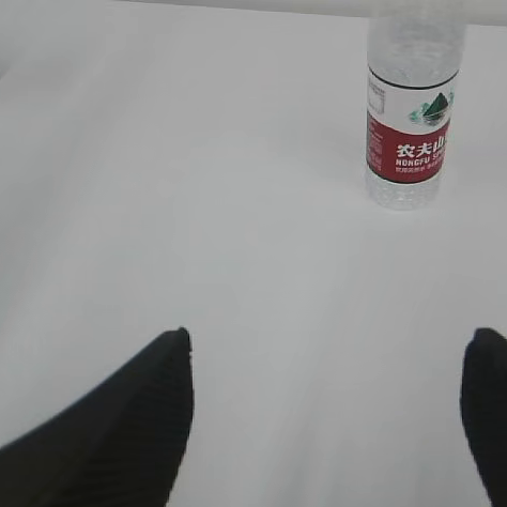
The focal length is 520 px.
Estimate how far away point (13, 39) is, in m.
0.634
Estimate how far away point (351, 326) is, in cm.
38.2
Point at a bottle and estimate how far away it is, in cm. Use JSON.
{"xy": [415, 50], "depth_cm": 33.4}
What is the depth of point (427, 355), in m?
0.366
